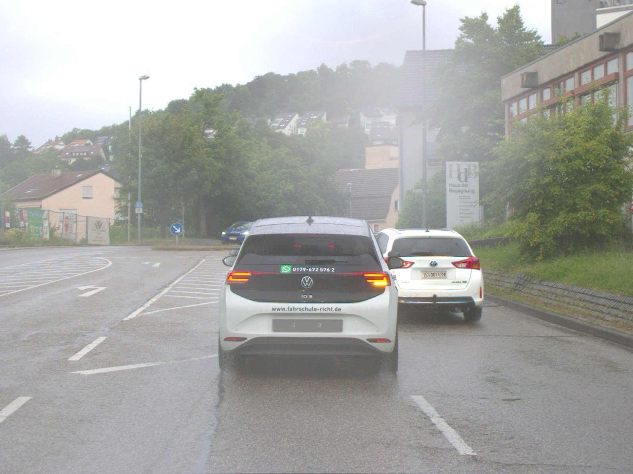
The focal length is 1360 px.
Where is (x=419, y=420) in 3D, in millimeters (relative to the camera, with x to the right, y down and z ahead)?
(790, 1391, 10368)

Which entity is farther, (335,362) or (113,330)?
(113,330)

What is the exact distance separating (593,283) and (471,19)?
36232mm

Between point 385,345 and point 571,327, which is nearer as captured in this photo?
point 385,345

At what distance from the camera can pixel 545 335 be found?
18581mm

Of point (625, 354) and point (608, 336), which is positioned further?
point (608, 336)

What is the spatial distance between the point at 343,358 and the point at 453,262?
7.81 metres

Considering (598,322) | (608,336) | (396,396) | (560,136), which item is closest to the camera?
(396,396)

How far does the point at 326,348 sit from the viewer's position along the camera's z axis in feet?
40.5

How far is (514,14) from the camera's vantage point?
189 ft

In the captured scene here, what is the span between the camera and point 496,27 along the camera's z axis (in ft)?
187

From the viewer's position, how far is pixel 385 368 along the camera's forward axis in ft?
40.7

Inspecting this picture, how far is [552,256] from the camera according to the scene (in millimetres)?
28094

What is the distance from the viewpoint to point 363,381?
40.9ft

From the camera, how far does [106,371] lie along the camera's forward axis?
13.4 meters

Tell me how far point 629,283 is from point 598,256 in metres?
6.32

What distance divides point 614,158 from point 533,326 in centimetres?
829

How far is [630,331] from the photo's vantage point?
17.7 meters

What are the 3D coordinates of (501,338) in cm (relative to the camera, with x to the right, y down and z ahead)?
(244, 133, 1786)

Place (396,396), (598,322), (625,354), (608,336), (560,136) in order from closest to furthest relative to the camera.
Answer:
(396,396)
(625,354)
(608,336)
(598,322)
(560,136)

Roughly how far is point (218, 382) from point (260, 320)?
0.69 meters

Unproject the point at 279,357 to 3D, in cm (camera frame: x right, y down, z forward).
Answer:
(-34, 110, 1246)

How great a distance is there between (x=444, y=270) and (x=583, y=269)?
5064 mm
